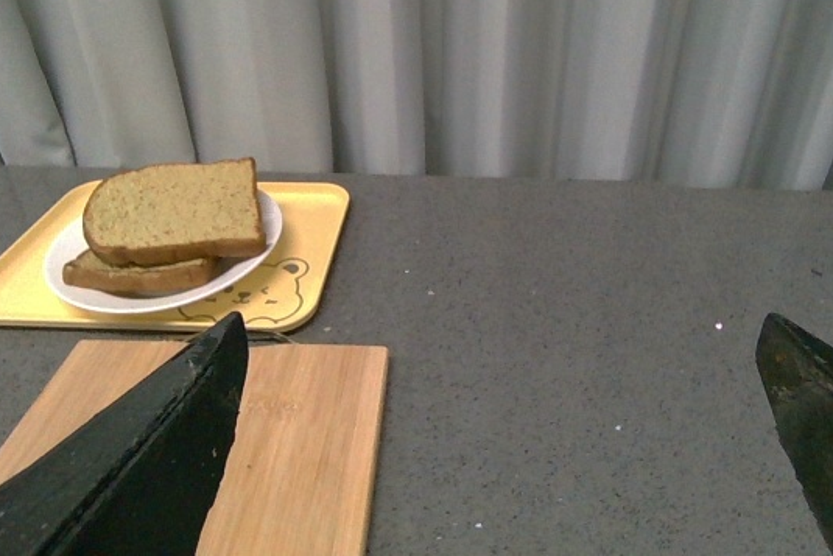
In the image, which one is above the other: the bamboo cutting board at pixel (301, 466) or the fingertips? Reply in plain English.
The fingertips appear above the bamboo cutting board at pixel (301, 466) in the image.
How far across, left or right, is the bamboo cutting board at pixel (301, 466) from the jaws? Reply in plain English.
About 0.091 m to the left, I think.
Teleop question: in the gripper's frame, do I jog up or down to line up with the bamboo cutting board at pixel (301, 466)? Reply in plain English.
It's down in the gripper's frame.
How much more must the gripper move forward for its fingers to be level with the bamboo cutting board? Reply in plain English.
0.162 m or so.
